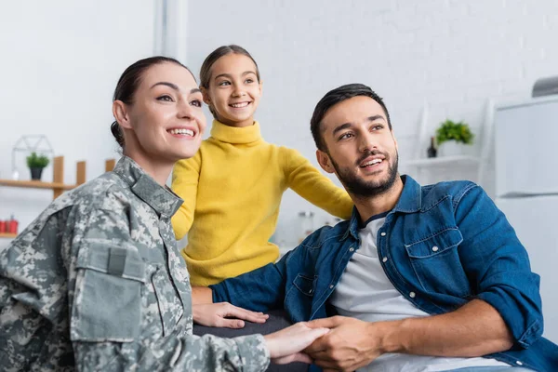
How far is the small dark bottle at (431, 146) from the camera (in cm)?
372.7
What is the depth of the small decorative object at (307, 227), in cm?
434.0
